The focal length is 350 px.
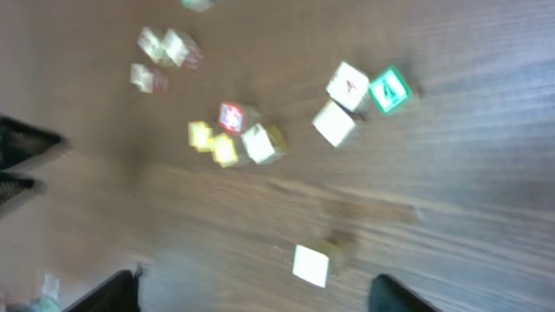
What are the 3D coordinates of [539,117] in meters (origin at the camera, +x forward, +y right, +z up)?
(0.263, 0.193, 0.029)

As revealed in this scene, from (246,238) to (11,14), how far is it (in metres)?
0.839

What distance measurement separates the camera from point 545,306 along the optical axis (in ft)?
0.869

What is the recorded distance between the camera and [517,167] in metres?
0.272

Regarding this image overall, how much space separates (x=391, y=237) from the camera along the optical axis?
332mm

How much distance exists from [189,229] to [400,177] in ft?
1.042

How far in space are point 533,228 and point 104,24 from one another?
0.692 metres

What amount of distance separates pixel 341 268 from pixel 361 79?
0.620 feet

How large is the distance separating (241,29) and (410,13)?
0.203 metres

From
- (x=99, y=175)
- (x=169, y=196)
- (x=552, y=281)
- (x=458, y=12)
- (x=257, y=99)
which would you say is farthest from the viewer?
(x=99, y=175)

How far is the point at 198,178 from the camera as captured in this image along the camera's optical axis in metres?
0.491

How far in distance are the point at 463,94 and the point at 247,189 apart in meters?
0.257

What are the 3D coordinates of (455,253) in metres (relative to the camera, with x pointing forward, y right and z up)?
(0.300, 0.151, -0.084)

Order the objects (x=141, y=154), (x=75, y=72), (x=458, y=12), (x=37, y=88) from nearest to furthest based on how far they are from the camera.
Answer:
1. (x=458, y=12)
2. (x=141, y=154)
3. (x=75, y=72)
4. (x=37, y=88)

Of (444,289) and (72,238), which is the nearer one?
(444,289)

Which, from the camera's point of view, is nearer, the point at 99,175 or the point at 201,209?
the point at 201,209

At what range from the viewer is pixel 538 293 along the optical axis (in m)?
0.267

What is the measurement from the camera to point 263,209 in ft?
1.385

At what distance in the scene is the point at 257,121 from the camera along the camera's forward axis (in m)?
0.419

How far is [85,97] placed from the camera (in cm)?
68.5

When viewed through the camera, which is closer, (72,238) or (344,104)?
(344,104)

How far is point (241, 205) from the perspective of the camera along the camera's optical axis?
0.444 metres

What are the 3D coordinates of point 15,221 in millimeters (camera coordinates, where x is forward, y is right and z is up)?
(980, -774, -195)
